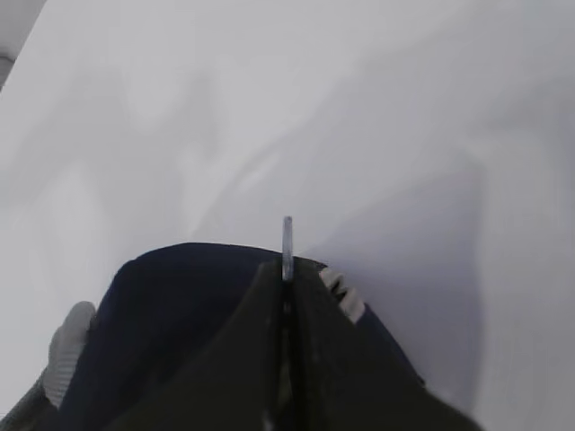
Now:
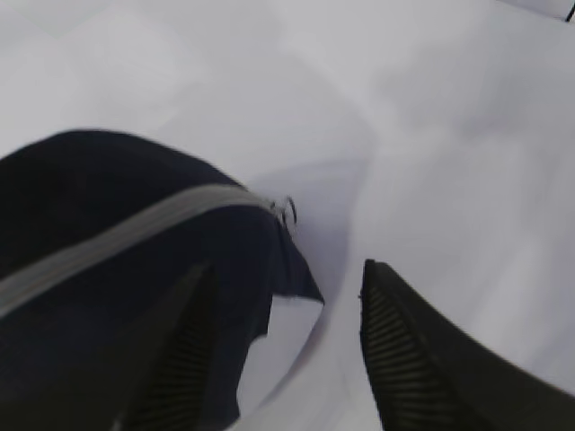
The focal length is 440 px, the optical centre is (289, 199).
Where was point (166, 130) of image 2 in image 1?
[200, 222]
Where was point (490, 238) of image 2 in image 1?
out of view
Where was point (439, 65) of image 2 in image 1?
[464, 55]
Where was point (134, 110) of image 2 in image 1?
[165, 212]
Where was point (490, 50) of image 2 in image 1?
[518, 19]
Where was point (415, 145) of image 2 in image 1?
[468, 151]
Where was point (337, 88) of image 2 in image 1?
[359, 120]
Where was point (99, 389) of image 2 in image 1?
on the gripper
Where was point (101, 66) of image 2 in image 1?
[125, 180]
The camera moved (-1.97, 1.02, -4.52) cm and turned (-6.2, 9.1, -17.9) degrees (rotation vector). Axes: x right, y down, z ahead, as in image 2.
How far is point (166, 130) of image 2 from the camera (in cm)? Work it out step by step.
Same point in image 1: (200, 222)
Lens distortion: small
Without the rotation = (200, 222) rotated by (6.2, -9.1, 17.9) degrees = (129, 134)
Shift in x = 129 - 166 = -37 px
Pixels from centre = 129 - 289 = -160 px
Depth = (focal length × move right - pixels from centre × move ahead) / shift = (440 × (-1.97) - (-160) × (-4.52)) / (-37) = (-866.8 - 723.2) / (-37) = -1590 / (-37) = 43.0 cm
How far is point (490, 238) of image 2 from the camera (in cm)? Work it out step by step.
Same point in image 1: out of view, so can't triangulate
Depth ≈ 34.1 cm
